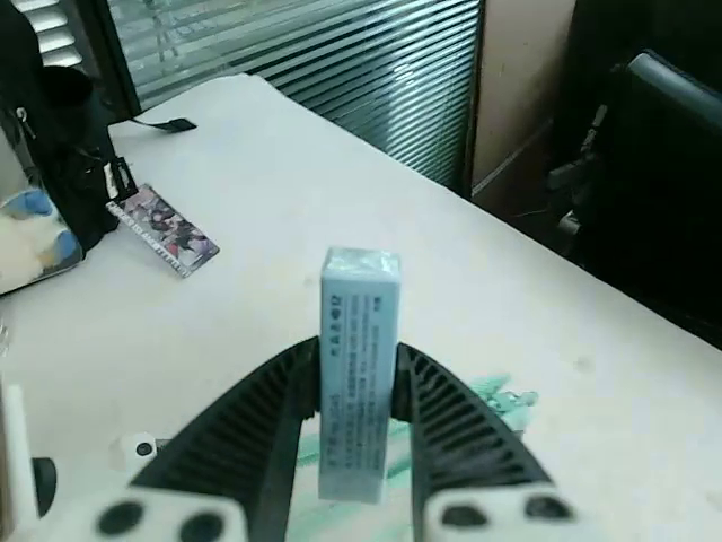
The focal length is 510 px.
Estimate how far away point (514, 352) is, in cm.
45.1
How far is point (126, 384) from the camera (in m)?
0.411
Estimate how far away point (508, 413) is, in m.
0.412
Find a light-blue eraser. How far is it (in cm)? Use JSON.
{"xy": [359, 385], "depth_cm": 12.8}
